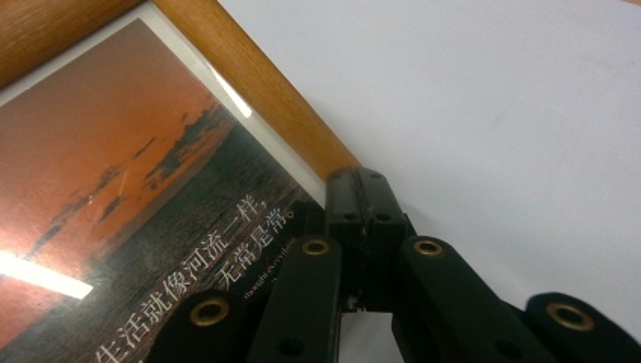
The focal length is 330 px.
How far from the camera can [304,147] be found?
0.342 ft

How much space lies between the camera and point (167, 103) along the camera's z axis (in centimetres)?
9.1

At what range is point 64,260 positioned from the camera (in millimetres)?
80

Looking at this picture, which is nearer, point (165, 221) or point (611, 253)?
point (165, 221)

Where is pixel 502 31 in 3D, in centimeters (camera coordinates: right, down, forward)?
(10.5, -8.6, 18.6)

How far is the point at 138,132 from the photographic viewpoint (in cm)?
8.8

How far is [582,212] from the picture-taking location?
13.4 centimetres

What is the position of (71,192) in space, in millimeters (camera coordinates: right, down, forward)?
(-62, 3, 82)

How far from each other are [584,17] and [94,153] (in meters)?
0.251

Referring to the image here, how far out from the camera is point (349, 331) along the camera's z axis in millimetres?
97

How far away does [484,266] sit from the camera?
0.414ft

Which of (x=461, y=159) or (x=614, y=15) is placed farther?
(x=614, y=15)

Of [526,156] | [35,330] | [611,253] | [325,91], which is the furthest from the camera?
[325,91]

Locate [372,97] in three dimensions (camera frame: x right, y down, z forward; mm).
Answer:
(27, -43, 168)

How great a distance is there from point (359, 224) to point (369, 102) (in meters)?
0.103

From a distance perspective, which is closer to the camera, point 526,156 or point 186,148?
point 186,148

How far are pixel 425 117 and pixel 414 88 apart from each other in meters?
0.019

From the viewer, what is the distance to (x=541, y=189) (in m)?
0.139

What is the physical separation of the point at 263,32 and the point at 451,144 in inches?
4.97

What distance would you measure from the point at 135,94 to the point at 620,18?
0.252 m

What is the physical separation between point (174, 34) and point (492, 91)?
147 mm

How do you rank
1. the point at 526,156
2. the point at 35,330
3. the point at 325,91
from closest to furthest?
the point at 35,330
the point at 526,156
the point at 325,91

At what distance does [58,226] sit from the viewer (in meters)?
0.080
